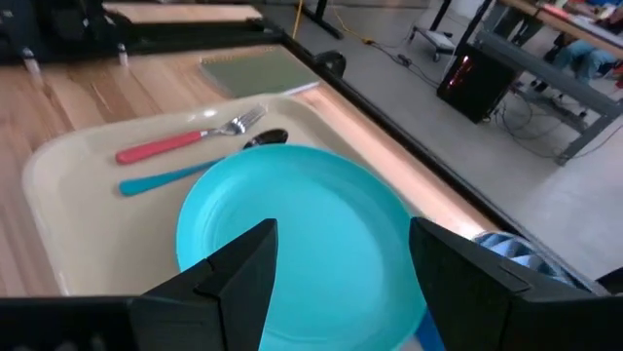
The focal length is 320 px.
If this image were projected onto a see-through screen, is the pink handle on the right or left for viewers behind the screen?
right

Which way does the pink handle travel if it's shoved outward, away from the photo's middle, left or right?
left

